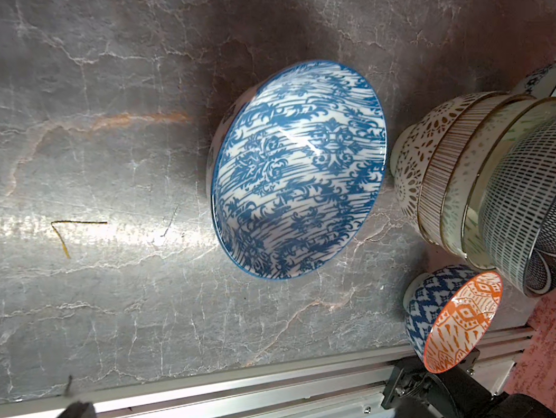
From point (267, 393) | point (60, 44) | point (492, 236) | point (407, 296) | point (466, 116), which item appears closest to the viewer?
point (60, 44)

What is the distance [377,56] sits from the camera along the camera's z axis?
10.65 inches

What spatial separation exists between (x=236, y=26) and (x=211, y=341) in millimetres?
215

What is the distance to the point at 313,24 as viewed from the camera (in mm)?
232

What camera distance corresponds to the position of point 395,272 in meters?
0.392

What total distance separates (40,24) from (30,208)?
85 mm

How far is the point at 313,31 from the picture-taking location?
234 mm

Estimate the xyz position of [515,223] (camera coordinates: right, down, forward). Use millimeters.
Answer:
(129, 7, 210)

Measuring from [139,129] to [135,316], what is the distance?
12.0 centimetres

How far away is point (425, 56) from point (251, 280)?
21.6 centimetres

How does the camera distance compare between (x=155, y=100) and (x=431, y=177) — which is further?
(x=431, y=177)

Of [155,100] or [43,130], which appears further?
[155,100]

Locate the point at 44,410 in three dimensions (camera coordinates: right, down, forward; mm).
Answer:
(-157, 127, 222)

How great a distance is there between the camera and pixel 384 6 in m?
0.258

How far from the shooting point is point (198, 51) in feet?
0.649

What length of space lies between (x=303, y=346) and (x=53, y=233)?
0.250 metres

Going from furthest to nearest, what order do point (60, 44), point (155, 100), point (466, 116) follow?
point (466, 116)
point (155, 100)
point (60, 44)

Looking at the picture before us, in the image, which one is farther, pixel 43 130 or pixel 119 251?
pixel 119 251

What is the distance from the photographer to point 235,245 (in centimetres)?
19.9

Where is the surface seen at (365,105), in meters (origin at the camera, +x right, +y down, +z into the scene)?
(0.049, -0.055, 0.211)

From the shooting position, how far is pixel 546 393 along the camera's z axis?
27.55 inches

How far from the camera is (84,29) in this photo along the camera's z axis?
0.539 feet

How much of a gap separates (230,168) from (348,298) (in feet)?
0.672
